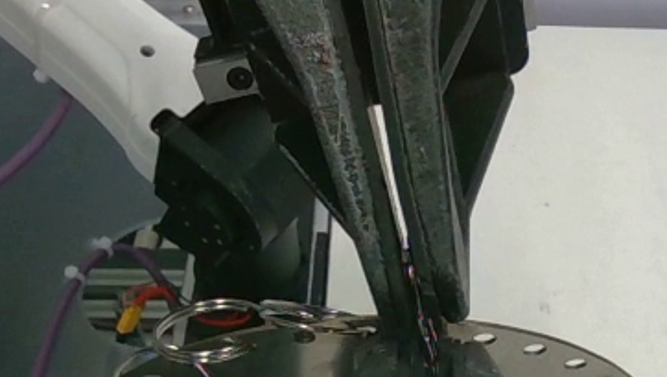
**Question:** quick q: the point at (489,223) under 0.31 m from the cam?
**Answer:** no

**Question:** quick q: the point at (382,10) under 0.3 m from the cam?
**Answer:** yes

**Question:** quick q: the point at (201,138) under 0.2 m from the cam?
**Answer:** no

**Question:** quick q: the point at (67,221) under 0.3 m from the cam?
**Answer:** no

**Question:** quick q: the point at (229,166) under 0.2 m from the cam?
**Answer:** no

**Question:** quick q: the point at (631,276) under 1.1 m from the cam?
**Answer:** yes

